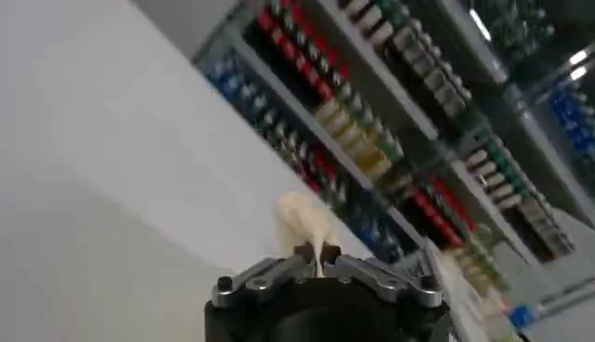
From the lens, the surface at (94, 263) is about 226 millimetres away.
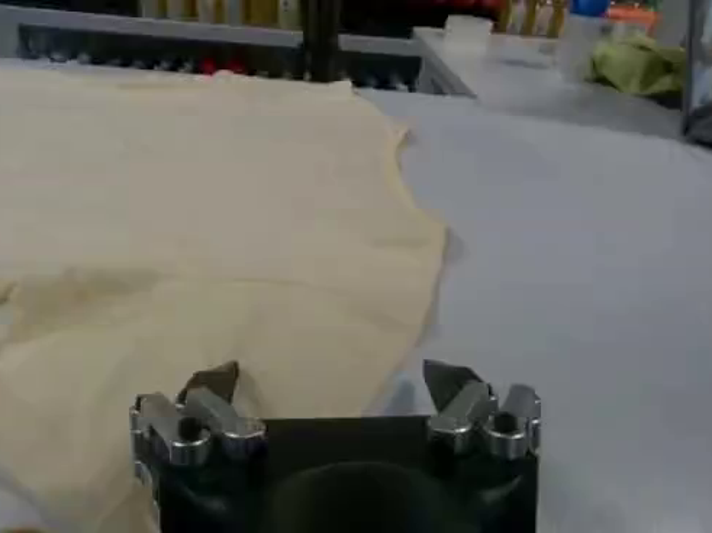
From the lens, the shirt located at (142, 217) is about 299 millimetres away.
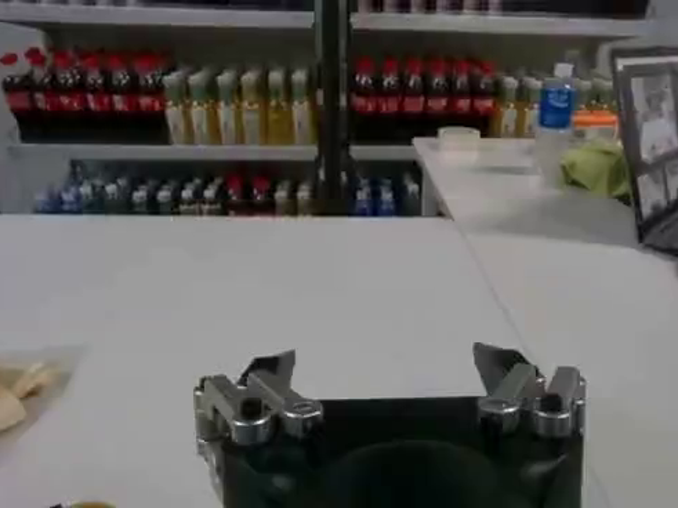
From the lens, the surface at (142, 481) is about 278 millimetres away.
